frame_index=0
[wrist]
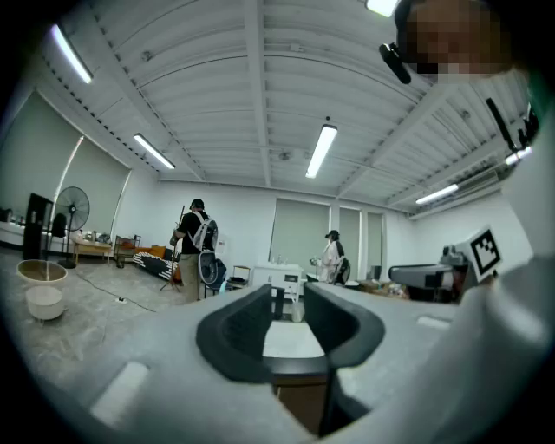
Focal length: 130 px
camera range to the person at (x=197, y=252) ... 1.5 m
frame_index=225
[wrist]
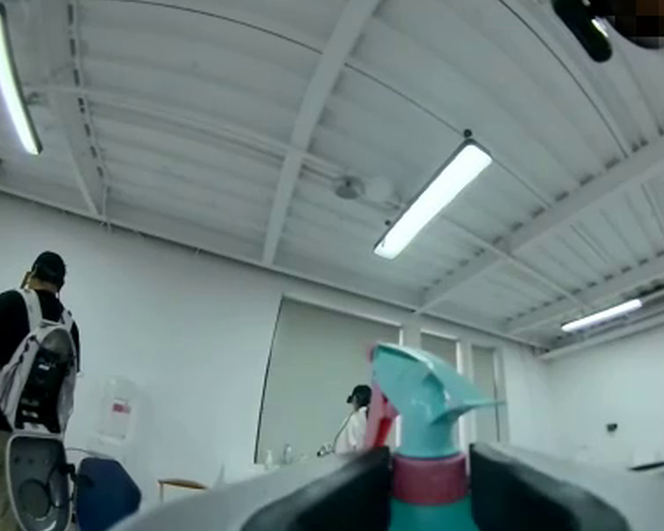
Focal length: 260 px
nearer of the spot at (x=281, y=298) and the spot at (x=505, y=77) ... the spot at (x=505, y=77)
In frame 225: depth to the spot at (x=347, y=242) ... 2.7 m
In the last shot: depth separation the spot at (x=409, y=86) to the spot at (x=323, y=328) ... 1.6 m
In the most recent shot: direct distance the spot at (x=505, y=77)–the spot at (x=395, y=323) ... 2.8 m
